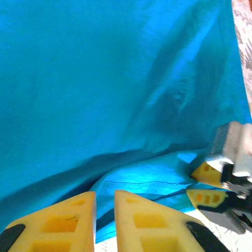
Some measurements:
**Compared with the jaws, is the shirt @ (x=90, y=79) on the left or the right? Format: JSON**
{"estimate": "left"}

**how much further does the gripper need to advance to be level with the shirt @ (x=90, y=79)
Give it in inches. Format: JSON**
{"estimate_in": 5.8}

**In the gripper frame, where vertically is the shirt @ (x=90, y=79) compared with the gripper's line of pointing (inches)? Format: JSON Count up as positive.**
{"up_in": 0.9}

